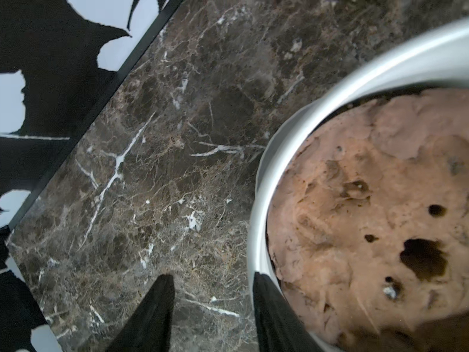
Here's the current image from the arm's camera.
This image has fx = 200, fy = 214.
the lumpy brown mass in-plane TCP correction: 111 mm right, 9 mm up
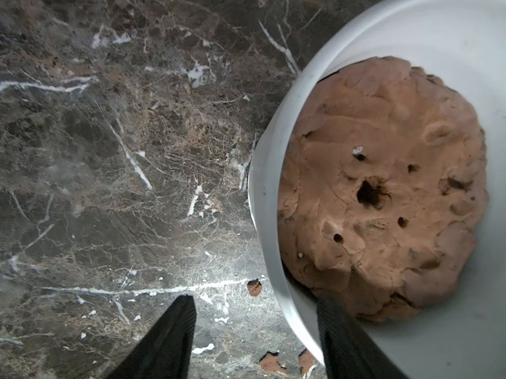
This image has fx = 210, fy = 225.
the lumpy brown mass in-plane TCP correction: 90 mm right, 13 mm up
